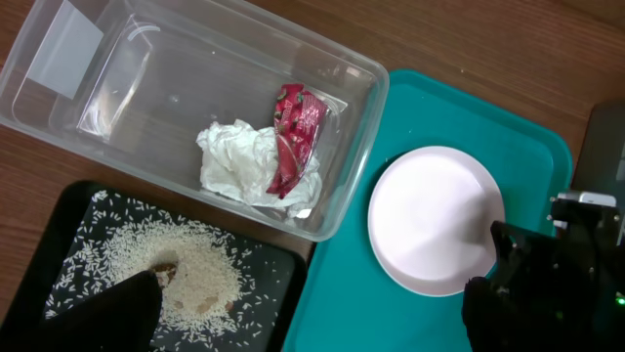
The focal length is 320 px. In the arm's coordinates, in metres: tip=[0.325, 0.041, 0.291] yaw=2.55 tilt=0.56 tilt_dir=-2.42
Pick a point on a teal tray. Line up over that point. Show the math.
Teal tray: at (358, 314)
Going straight down, the gripper lands at: (276, 228)
Offset right in the picture ≈ 0.106 m
Offset up in the picture ≈ -0.111 m
Picture right, in the arm's axes = (cos(yaw), sin(yaw)) = (cos(2.55), sin(2.55)) = (-0.830, 0.558)
Picture up, in the arm's axes = (-sin(yaw), cos(yaw)) = (-0.558, -0.830)
Move = offset right × picture right + offset up × picture up = 0.106 × (-0.830, 0.558) + (-0.111) × (-0.558, -0.830) = (-0.026, 0.151) m
Target = tip + move = (0.325, 0.041) + (-0.026, 0.151) = (0.299, 0.192) m
Distance to move = √((-0.026)² + 0.151²) = 0.153 m
Lined up already (within 0.02 m)? 0.153 ≥ 0.02, so no
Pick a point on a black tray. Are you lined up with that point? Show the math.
Black tray: at (72, 211)
Going straight down, the gripper lands at: (276, 228)
Offset right in the picture ≈ -0.224 m
Offset up in the picture ≈ 0.014 m
Picture right, in the arm's axes = (cos(yaw), sin(yaw)) = (cos(2.55), sin(2.55)) = (-0.830, 0.558)
Picture up, in the arm's axes = (-sin(yaw), cos(yaw)) = (-0.558, -0.830)
Move = offset right × picture right + offset up × picture up = -0.224 × (-0.830, 0.558) + 0.014 × (-0.558, -0.830) = (0.178, -0.137) m
Target = tip + move = (0.325, 0.041) + (0.178, -0.137) = (0.503, -0.096) m
Distance to move = √(0.178² + (-0.137)²) = 0.225 m
Lined up (within 0.02 m)? 0.225 ≥ 0.02, so no
